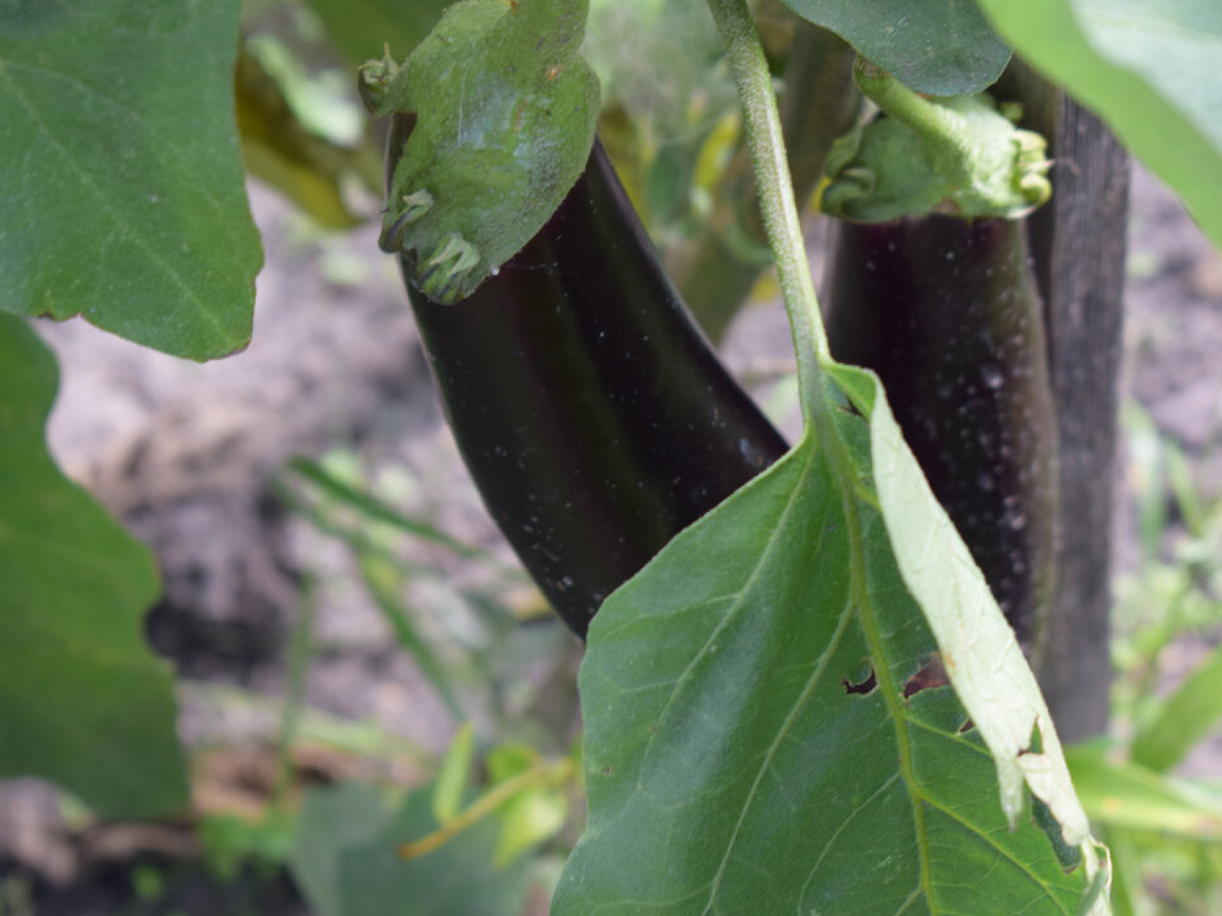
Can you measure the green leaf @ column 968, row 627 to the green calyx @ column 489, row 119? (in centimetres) 15.9
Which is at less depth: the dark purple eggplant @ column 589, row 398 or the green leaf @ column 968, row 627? green leaf
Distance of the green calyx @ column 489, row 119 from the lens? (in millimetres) 433
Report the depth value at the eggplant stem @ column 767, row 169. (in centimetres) 43.7
